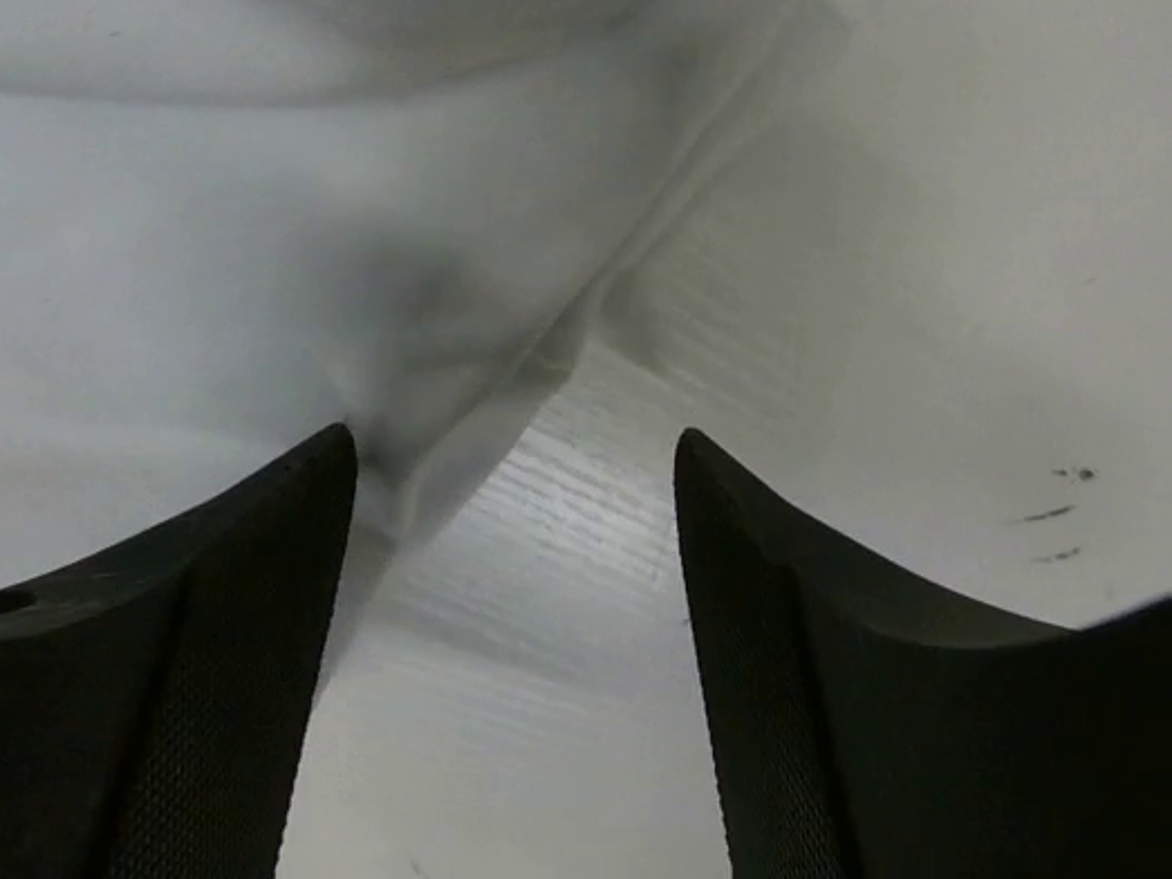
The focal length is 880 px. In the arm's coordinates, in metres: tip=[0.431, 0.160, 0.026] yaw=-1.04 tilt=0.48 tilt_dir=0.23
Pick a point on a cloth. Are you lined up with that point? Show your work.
Cloth: pixel (236, 133)
Spot straight below the gripper: (505, 414)
Error right in the image ≈ -0.040 m
Error up in the image ≈ 0.052 m
Image right, in the arm's axes = (cos(yaw), sin(yaw)) = (cos(-1.04), sin(-1.04)) = (0.506, -0.862)
Image up, in the arm's axes = (-sin(yaw), cos(yaw)) = (0.862, 0.506)
Move = error right × image right + error up × image up = -0.040 × (0.506, -0.862) + 0.052 × (0.862, 0.506) = (0.025, 0.061) m
New position = tip + move = (0.431, 0.160) + (0.025, 0.061) = (0.456, 0.221) m
Length of the move = √(0.025² + 0.061²) = 0.066 m
Lined up (within 0.02 m)? 0.066 ≥ 0.02, so no
